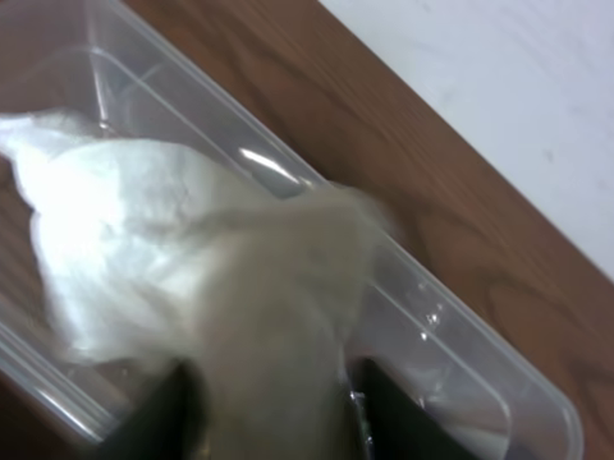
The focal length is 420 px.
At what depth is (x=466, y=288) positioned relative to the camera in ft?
1.11

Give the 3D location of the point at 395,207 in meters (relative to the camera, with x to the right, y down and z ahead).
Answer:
(0.070, -0.018, 0.336)

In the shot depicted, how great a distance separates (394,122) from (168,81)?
0.620ft

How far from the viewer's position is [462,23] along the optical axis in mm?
317

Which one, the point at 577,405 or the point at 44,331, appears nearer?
the point at 44,331

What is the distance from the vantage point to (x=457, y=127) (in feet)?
1.25

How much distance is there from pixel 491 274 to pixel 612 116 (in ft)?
0.46

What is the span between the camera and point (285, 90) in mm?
327

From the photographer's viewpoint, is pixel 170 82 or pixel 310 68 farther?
pixel 310 68

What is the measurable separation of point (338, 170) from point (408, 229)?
2.86 inches

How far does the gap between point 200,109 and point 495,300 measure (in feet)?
0.90

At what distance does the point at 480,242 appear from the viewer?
1.179 feet

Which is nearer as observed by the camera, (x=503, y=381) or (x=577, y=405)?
(x=503, y=381)

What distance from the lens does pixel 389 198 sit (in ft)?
1.10

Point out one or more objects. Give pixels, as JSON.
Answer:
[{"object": "crumpled white paper", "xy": [138, 243]}]

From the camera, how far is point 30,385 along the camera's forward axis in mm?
200

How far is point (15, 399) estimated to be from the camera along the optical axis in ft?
0.65

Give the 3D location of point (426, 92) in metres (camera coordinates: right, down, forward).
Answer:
(0.105, -0.121, 0.375)
